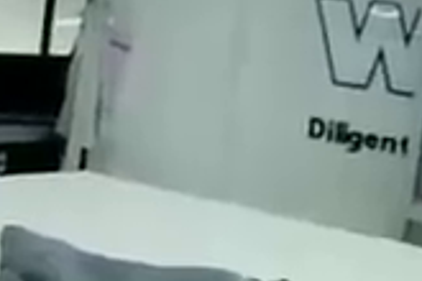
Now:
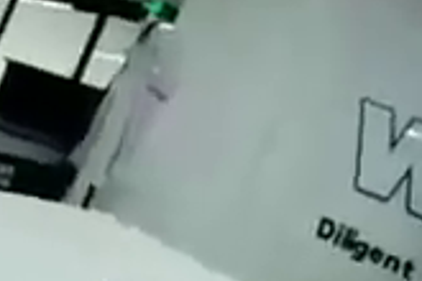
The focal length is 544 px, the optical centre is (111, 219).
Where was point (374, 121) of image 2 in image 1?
[335, 14]
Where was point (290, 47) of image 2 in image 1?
out of view
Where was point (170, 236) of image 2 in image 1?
[170, 175]
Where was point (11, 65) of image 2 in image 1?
out of view
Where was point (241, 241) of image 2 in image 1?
[239, 161]
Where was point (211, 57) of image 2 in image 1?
out of view
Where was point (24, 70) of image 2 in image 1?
out of view
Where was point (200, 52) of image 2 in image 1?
out of view
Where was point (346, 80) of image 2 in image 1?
out of view
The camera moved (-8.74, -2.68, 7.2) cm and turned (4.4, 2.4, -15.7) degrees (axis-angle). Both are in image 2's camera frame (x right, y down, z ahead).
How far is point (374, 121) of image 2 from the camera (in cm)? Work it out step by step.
Match in image 1: (335, 14)
Lens distortion: too large to triangulate
Estimated depth ≈ 244.9 cm
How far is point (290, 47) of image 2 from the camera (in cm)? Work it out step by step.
Match in image 1: out of view, so can't triangulate
Estimated depth ≈ 262.9 cm
